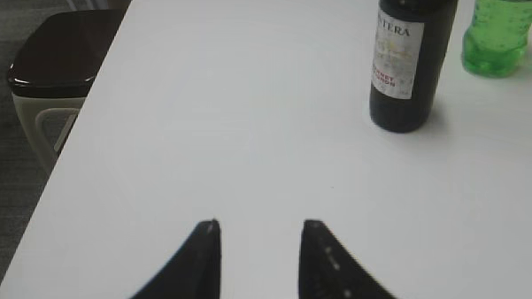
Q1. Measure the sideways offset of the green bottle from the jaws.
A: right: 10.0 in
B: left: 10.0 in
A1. A

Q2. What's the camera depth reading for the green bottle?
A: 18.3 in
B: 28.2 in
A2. A

